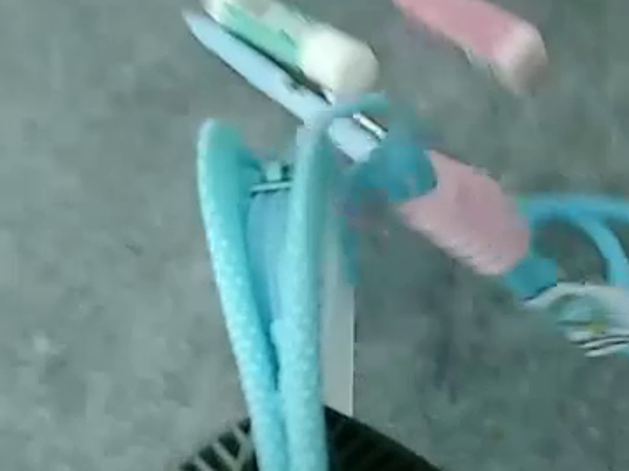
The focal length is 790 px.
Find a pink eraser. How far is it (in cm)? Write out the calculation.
Location: (494, 36)
Edges: (457, 44), (486, 2)
Span in pixels = sqrt((486 - 457)**2 + (44 - 2)**2) = 51 px
Physical span ~ 1.6 cm
Depth = focal length * physical span / span in pixels = 790 * 1.6 / 51 = 24.8 cm
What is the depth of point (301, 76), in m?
0.287
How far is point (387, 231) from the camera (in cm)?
25.2
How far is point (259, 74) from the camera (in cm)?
29.8
